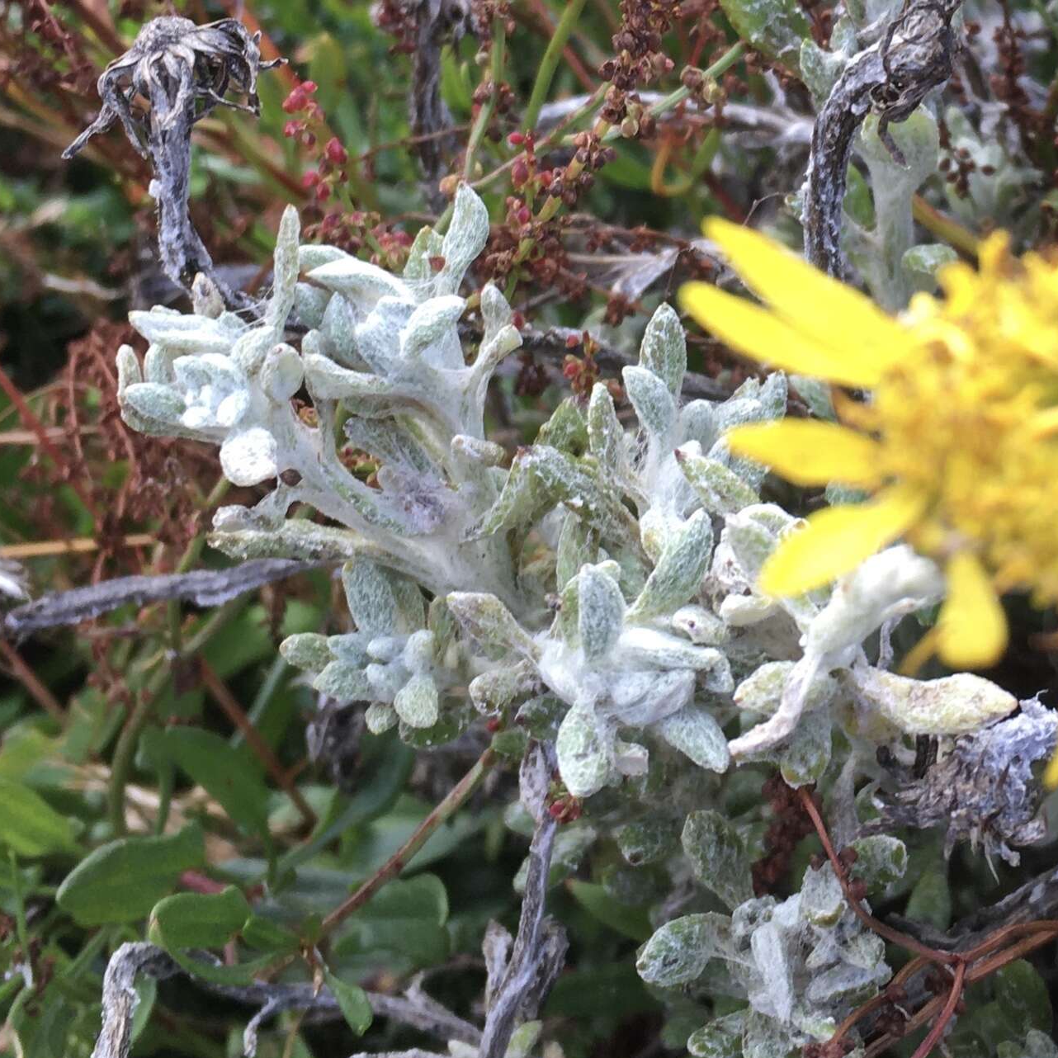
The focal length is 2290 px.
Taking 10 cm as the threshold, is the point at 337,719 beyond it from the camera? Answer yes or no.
Yes.
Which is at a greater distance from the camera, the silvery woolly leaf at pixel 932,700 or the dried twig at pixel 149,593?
Looks like the dried twig.
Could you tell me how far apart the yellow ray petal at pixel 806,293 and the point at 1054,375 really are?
roughly 1.3 cm
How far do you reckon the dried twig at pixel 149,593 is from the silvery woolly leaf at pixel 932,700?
Straight line: 5.6 cm.
